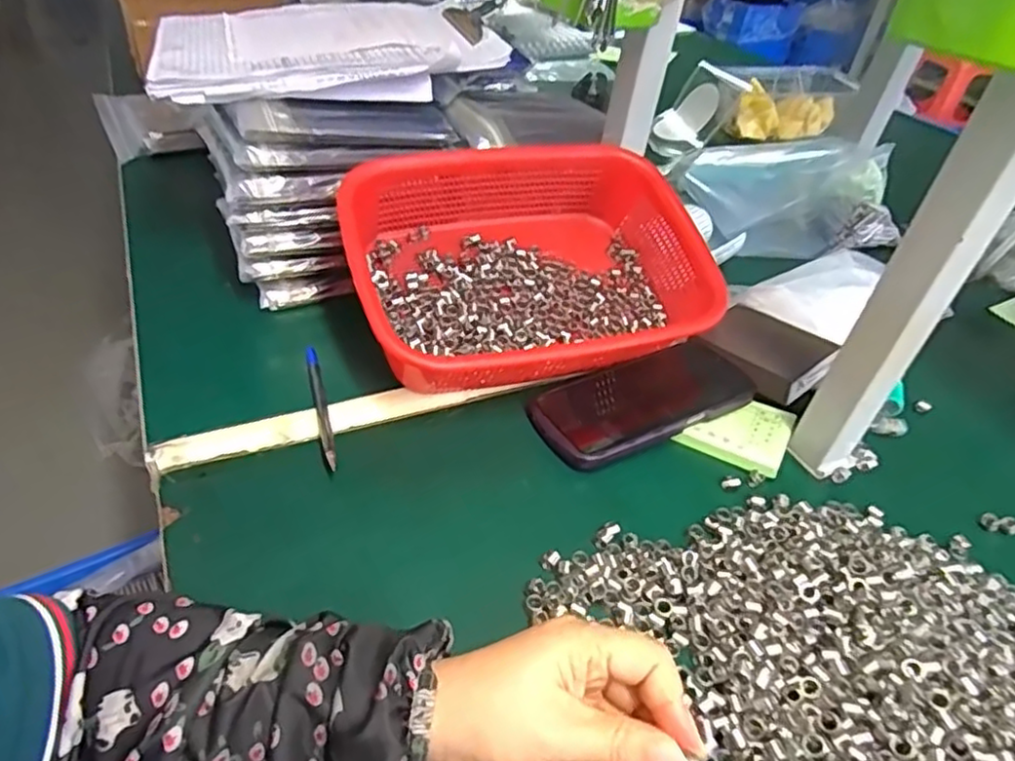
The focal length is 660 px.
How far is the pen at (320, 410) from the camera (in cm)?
48.6
